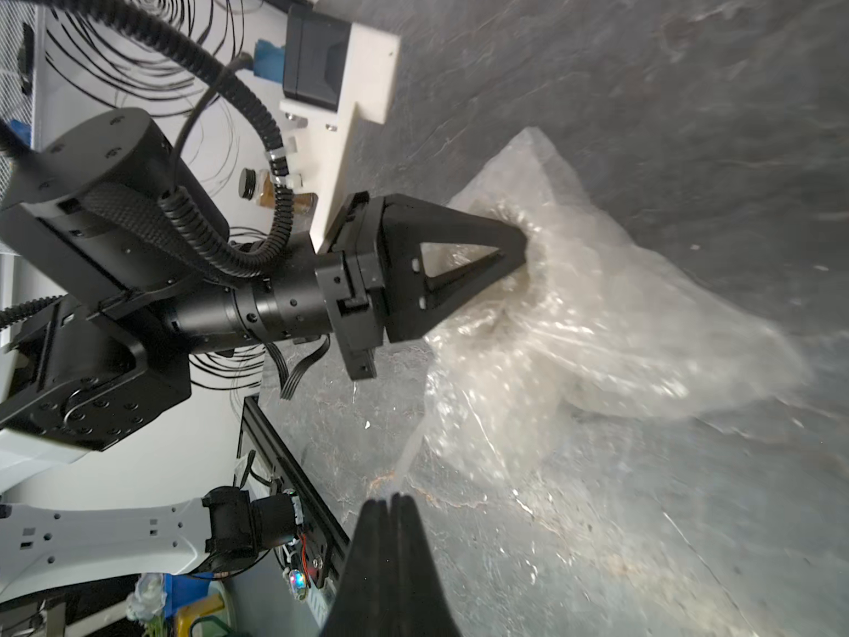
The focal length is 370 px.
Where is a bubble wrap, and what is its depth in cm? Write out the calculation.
Location: (596, 331)
Endpoints: (472, 476), (657, 254)
Apparent size = sqrt((657 - 472)^2 + (476 - 254)^2) = 289 px
Actual size: about 12.2 cm
Depth = focal length * actual size / apparent size = 370 * 12.2 / 289 = 15.6 cm
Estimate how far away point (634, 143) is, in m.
0.229
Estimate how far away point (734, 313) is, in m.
0.127
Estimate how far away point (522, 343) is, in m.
0.175
